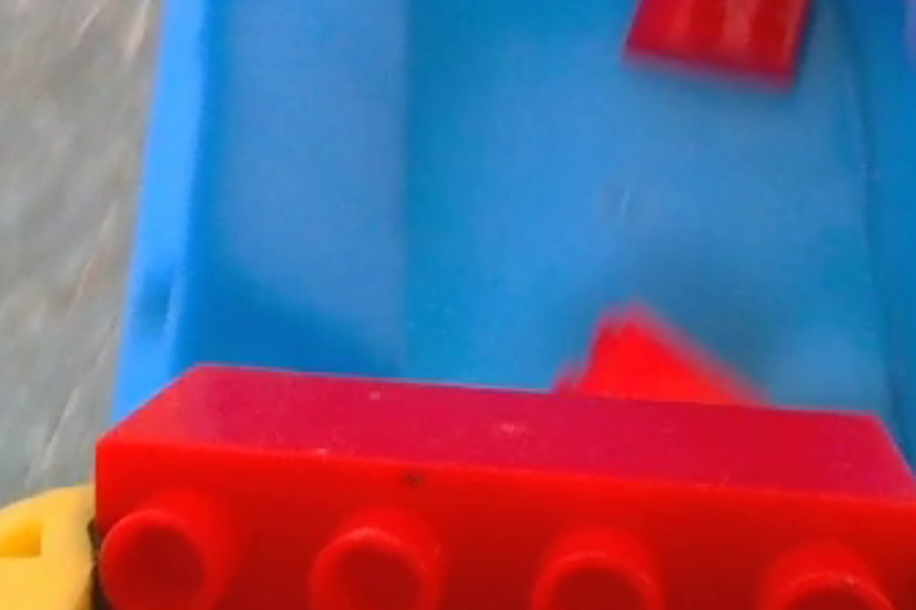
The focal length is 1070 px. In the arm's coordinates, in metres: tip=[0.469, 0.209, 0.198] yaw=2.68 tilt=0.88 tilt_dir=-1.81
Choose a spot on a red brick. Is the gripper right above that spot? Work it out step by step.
Red brick: pixel (507, 491)
Going straight down, the gripper lands at: (527, 551)
Gap right in the image ≈ 0.005 m
Gap up in the image ≈ 0.003 m
Image right, in the arm's axes = (cos(yaw), sin(yaw)) = (cos(2.68), sin(2.68)) = (-0.895, 0.445)
Image up, in the arm's axes = (-sin(yaw), cos(yaw)) = (-0.445, -0.895)
Move = gap right · image right + gap up · image up = 0.005 · (-0.895, 0.445) + 0.003 · (-0.445, -0.895) = (-0.006, 0.000) m
Goal = tip + move = (0.469, 0.209) + (-0.006, 0.000) = (0.463, 0.209) m
Length of the move = √((-0.006)² + 0.000²) = 0.006 m
Lined up (within 0.02 m)? 0.006 < 0.02, so yes
